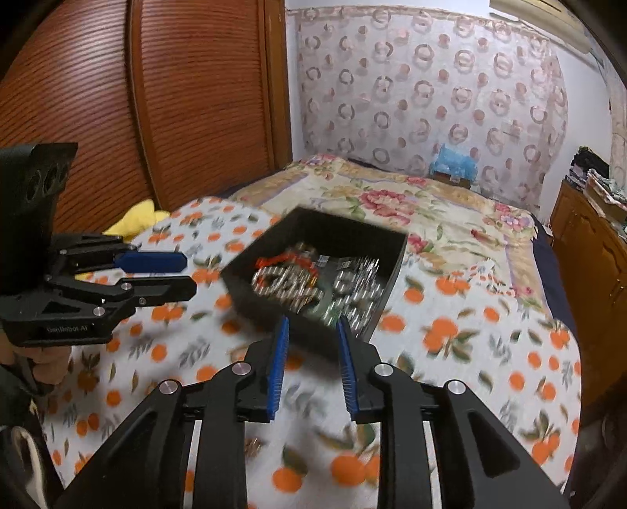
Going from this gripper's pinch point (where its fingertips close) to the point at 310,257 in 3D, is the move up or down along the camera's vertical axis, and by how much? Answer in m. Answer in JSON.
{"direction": "up", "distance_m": 0.044}

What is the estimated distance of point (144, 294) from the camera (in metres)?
0.119

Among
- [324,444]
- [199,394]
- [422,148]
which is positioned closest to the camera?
[199,394]

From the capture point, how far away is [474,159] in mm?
1441

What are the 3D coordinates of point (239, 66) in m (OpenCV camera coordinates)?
(-0.346, -0.937, 0.820)

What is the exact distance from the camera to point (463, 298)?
0.727 feet

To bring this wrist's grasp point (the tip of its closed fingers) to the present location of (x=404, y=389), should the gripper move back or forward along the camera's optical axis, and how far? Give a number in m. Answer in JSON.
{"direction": "back", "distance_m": 0.061}

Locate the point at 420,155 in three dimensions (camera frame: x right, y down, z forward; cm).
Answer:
(87.9, -88.5, 168.4)

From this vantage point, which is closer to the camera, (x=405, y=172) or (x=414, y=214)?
(x=414, y=214)

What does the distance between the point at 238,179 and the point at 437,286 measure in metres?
1.132

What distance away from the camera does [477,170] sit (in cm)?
143.7

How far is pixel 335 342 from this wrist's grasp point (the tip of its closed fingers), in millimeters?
38

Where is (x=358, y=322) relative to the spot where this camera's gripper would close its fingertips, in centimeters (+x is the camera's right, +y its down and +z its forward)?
(3.9, 1.4, 7.2)

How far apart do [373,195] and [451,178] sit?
90.7 cm

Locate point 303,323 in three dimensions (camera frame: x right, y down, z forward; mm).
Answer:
(-6, 41, 166)

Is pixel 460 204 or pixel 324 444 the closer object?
pixel 324 444

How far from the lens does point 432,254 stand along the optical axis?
712 millimetres

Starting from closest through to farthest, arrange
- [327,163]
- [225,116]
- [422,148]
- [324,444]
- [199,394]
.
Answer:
[199,394] < [324,444] < [225,116] < [327,163] < [422,148]

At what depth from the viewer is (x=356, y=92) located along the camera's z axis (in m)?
1.606

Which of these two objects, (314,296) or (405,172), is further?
(405,172)

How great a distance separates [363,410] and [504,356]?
0.199 metres

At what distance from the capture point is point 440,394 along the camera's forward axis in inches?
2.60

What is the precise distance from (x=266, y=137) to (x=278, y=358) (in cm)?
135.1

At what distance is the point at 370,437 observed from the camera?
0.447ft

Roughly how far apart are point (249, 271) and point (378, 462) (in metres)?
0.198

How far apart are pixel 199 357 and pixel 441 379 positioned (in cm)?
21.1

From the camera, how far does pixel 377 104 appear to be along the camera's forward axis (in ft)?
5.218
